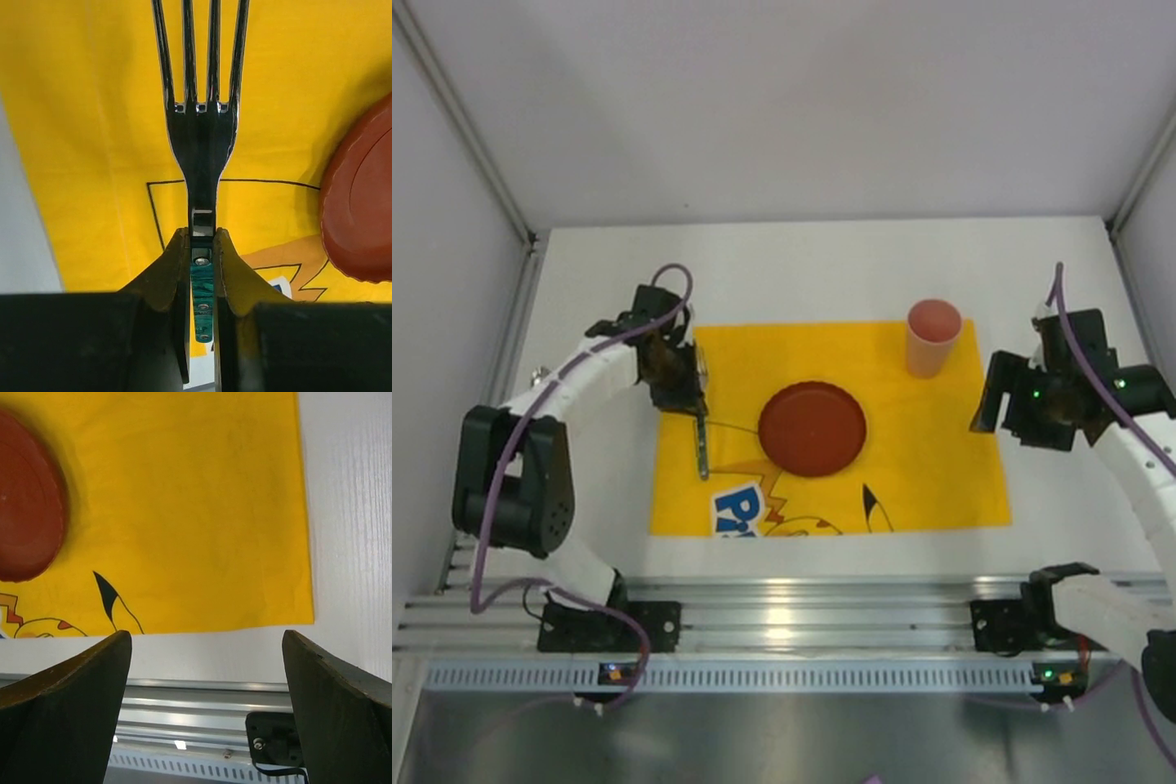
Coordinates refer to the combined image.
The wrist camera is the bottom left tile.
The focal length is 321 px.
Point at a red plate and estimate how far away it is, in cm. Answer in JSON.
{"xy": [2, 482], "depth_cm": 31.7}
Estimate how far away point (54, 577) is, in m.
0.353
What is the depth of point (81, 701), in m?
0.091
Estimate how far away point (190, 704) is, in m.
0.378
